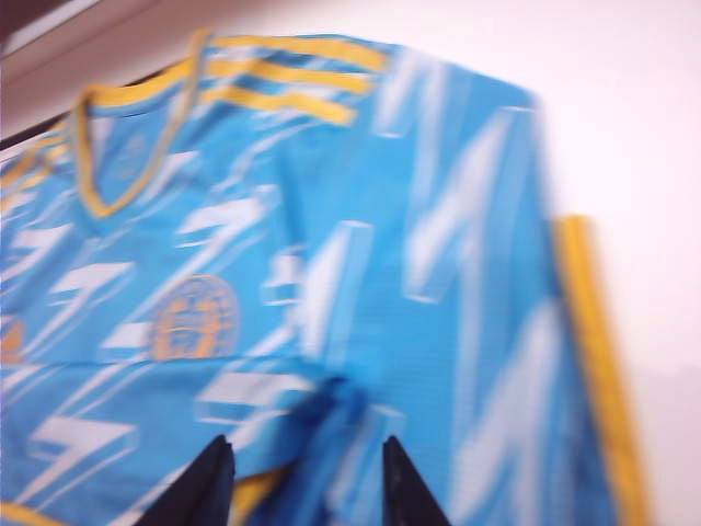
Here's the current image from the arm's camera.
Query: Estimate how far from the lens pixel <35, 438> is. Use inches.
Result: Pixel <35, 438> sits about 11.9 in away.
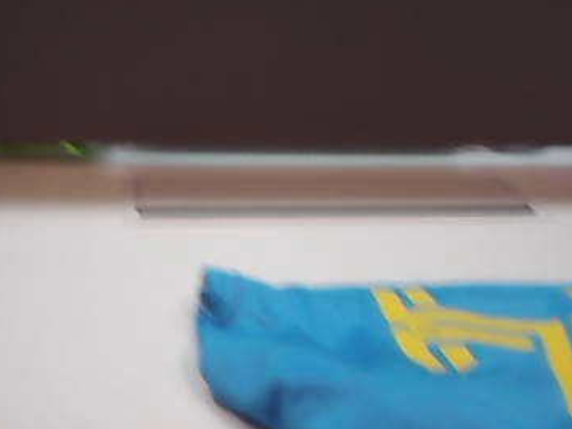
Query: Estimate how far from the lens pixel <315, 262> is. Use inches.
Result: Pixel <315, 262> sits about 22.6 in away.
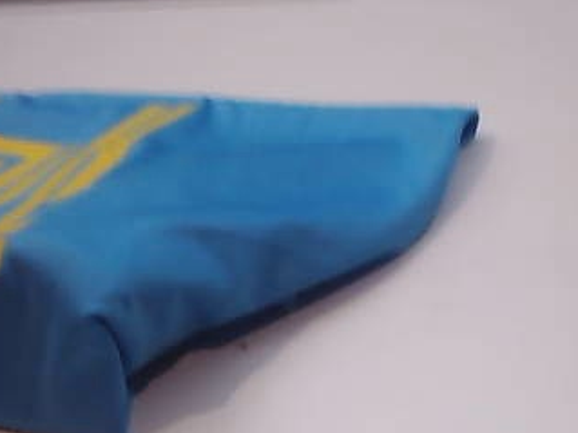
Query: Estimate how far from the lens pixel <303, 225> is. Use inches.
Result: Pixel <303, 225> sits about 13.3 in away.
